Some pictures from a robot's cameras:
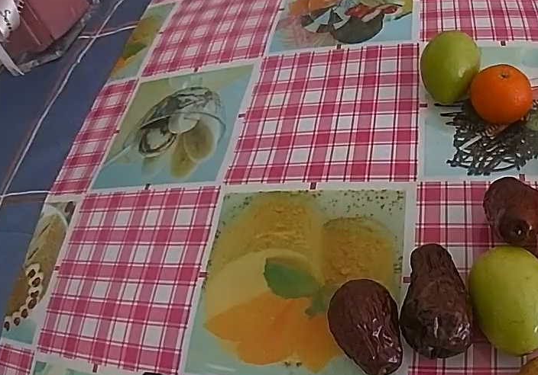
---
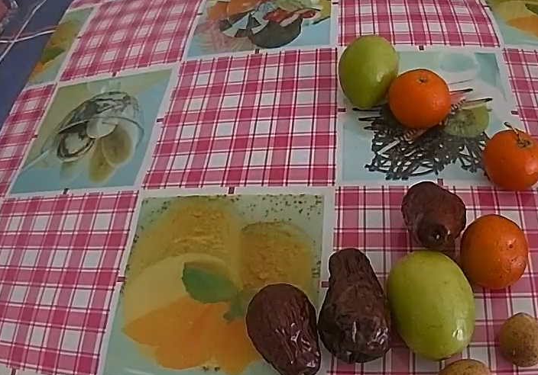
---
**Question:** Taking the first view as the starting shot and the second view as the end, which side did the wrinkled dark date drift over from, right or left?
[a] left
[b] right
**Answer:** b

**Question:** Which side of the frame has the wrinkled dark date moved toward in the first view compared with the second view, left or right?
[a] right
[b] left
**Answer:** a

